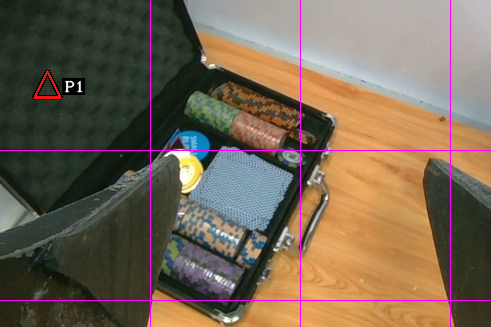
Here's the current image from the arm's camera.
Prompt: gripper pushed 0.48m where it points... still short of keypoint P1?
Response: no

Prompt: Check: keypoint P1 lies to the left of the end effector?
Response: yes

